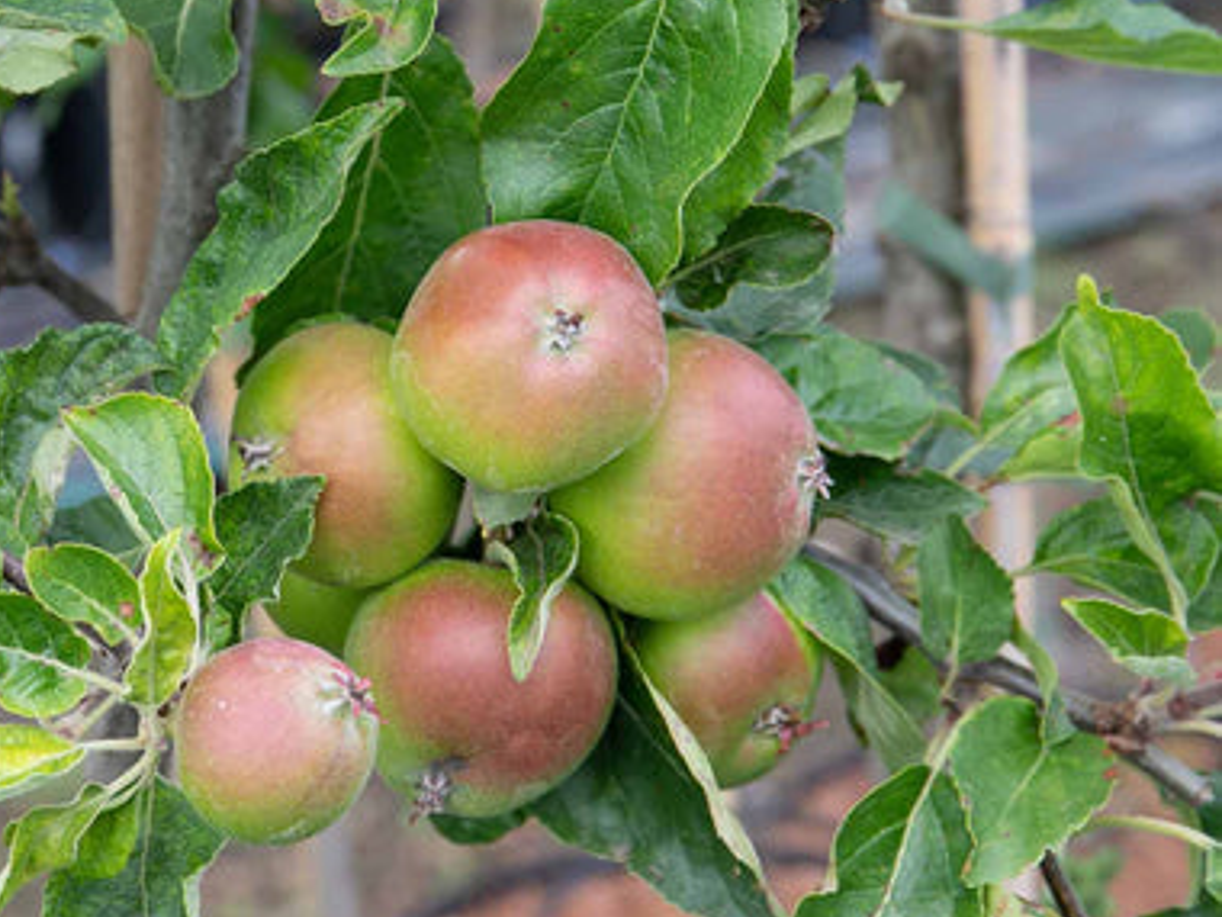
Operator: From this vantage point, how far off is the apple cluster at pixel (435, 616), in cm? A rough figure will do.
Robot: Approximately 58 centimetres
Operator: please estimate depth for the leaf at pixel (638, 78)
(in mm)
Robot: Approximately 570 millimetres
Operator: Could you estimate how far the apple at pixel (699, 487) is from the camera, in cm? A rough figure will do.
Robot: Approximately 57 centimetres
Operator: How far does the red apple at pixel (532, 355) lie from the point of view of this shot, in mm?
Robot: Approximately 551 millimetres
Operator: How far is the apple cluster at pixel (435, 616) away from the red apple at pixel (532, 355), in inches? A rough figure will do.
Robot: Approximately 3 inches
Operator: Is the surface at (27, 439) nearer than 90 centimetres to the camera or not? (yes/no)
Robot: Yes
